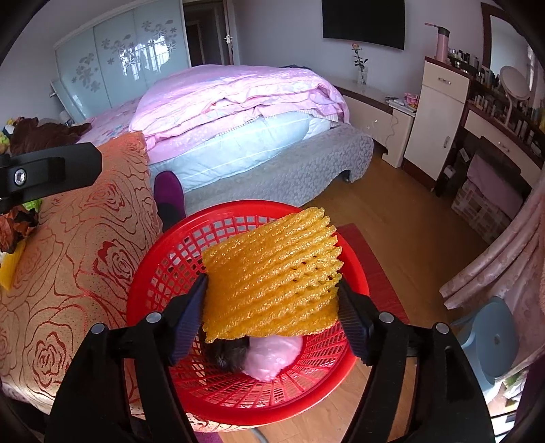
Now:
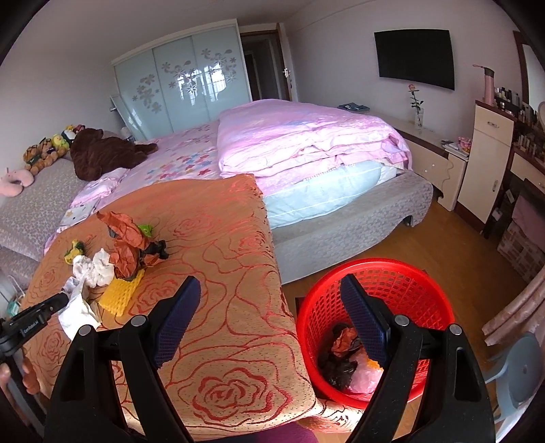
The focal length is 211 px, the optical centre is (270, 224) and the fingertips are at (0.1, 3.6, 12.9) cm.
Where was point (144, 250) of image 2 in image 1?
[14, 219]
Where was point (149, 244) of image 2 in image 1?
[18, 213]
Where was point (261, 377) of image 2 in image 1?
[63, 344]
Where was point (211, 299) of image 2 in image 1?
[52, 260]
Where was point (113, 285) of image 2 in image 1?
[4, 260]
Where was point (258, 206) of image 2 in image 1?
[129, 160]
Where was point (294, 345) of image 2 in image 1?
[91, 309]
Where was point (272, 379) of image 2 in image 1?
[69, 348]
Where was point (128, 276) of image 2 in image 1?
[8, 248]
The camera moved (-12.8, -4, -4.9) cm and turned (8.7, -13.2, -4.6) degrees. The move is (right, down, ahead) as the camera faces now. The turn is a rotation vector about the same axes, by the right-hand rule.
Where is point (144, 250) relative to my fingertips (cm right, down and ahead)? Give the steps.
Match in image 1: (14, 219)
Lens distortion: too large to triangulate
Depth by eye ≈ 21.7 cm
Right of the camera ≈ -15.0 cm
Down from the camera ≈ 3.1 cm
Offset = (right, down, depth) - fingertips = (-15.0, 3.1, 21.7) - (0.1, 3.6, 12.9) = (-15.1, -0.5, 8.8) cm
Between the fingers? no
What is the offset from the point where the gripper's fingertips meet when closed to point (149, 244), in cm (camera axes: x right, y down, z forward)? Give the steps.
Match in image 1: (18, 213)
Lens distortion: too large to triangulate
Depth by eye ≈ 22.2 cm
Right of the camera ≈ -14.5 cm
Down from the camera ≈ 2.4 cm
Offset = (right, down, depth) - fingertips = (-14.5, 2.4, 22.2) - (0.1, 3.6, 12.9) = (-14.6, -1.2, 9.3) cm
Between the fingers? no
